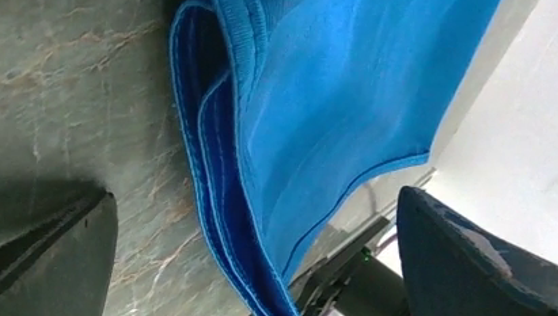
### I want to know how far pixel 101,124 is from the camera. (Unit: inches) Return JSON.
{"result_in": 5.1}

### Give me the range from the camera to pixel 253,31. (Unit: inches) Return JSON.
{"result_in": 4.6}

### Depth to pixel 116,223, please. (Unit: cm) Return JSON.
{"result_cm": 15.0}

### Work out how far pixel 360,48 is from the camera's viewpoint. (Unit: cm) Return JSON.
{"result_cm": 21.5}

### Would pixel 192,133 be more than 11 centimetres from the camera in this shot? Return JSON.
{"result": true}

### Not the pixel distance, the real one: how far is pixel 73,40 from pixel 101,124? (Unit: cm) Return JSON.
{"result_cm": 2.7}

